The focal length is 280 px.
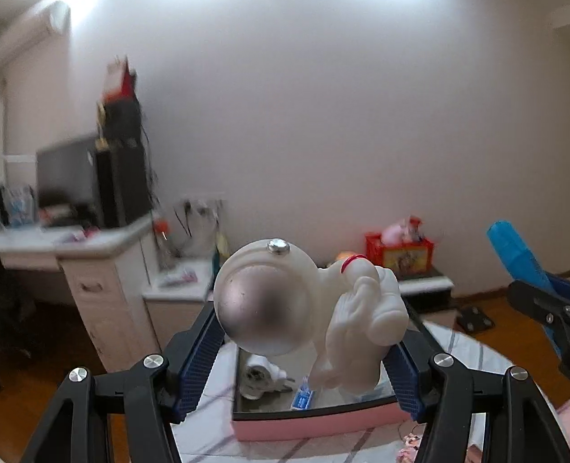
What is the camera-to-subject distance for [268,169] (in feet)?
4.43

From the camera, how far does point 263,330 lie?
3.42 inches

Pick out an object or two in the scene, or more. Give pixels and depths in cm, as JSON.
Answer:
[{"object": "pink-walled tray", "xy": [316, 423], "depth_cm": 24.7}]

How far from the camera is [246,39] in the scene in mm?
1157

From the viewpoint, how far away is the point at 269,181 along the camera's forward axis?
4.485 feet

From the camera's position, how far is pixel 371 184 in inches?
54.93

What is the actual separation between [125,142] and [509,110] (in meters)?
2.27

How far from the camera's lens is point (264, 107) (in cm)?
126.6

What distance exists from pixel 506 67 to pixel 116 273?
251.0cm

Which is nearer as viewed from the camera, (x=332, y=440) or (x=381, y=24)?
(x=332, y=440)

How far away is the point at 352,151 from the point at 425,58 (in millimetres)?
733

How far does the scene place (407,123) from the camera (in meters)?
1.31

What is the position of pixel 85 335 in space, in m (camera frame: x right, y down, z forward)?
(-1.301, 0.667, 1.372)

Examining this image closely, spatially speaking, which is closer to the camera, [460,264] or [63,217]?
[63,217]

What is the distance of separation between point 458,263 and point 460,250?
3.59 inches

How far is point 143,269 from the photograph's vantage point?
1131mm

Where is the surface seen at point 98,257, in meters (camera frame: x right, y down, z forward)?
(-0.702, 0.095, 0.873)

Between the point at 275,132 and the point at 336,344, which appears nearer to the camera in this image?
the point at 336,344
